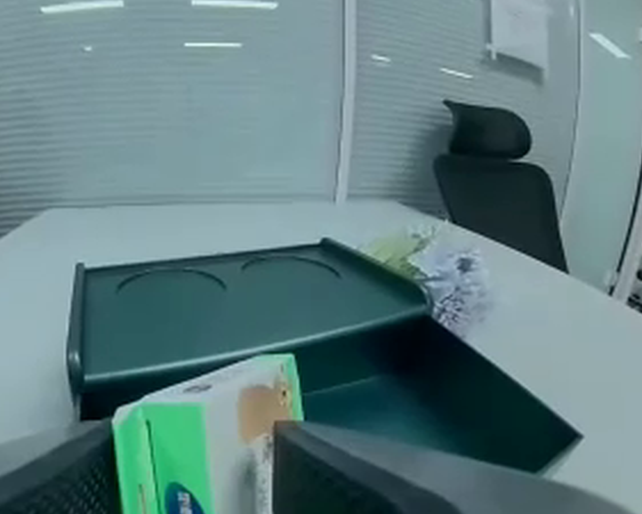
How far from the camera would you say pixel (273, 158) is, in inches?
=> 38.0
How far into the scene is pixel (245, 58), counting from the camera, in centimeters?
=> 83.7
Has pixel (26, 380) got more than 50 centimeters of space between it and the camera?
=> no
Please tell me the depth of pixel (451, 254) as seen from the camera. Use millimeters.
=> 386
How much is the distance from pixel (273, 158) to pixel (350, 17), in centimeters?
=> 46.7
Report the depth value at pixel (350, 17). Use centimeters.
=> 90.1
